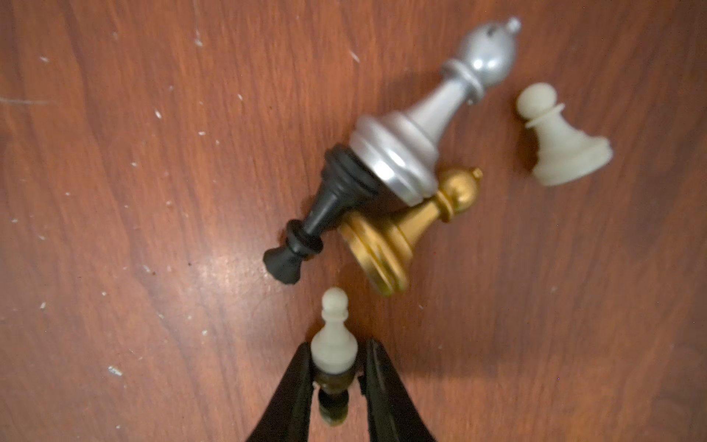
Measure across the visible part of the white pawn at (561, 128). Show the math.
True size ≈ 2.4 cm
Opposite edges: (546, 83), (578, 178)
Apparent size = sqrt((578 - 546)^2 + (178 - 83)^2) = 100 px
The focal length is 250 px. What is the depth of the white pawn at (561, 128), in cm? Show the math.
Depth = focal length * true size / apparent size = 250 * 2.4 / 100 = 6.0 cm
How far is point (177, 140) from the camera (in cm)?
7.6
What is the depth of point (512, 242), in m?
0.080
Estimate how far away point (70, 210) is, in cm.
8.3
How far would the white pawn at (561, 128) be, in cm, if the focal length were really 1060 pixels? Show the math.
Depth = focal length * true size / apparent size = 1060 * 2.4 / 100 = 25.4 cm
